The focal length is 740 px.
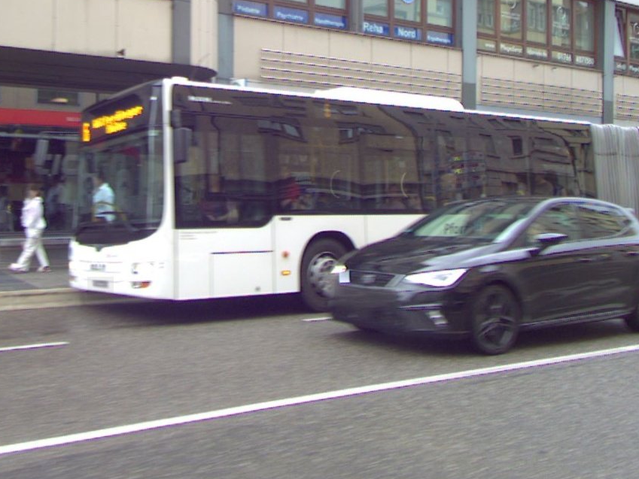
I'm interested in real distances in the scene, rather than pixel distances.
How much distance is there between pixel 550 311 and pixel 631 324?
2236 millimetres

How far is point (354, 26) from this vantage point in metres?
16.7

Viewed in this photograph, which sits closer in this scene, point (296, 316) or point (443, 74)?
point (296, 316)

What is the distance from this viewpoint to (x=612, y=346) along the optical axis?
316 inches

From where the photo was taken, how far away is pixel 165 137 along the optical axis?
8.19 meters

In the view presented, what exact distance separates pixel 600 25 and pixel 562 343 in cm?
1728

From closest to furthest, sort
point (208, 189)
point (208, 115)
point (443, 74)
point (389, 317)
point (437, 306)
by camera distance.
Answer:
point (437, 306) < point (389, 317) < point (208, 115) < point (208, 189) < point (443, 74)

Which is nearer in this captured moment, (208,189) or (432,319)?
(432,319)

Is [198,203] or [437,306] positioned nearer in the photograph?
[437,306]

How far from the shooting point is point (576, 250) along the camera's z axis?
7.85m

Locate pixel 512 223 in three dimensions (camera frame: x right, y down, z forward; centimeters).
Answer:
(219, -20, 917)

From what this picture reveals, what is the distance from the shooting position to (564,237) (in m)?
8.64

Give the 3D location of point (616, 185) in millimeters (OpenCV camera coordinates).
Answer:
(5163, -976, 14292)

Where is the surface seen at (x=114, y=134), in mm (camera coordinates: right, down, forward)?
(-2584, -1253, 9006)

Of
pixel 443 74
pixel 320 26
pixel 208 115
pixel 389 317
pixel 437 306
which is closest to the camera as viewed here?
pixel 437 306

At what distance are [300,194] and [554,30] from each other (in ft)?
48.0

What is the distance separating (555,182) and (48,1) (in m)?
8.76

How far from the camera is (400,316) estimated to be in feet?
24.5

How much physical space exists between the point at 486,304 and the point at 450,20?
1326 centimetres

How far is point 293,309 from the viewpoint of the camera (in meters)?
10.1

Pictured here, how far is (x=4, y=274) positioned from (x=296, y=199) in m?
5.11

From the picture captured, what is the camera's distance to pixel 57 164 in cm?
1255

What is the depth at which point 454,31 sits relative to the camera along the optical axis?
18881 mm
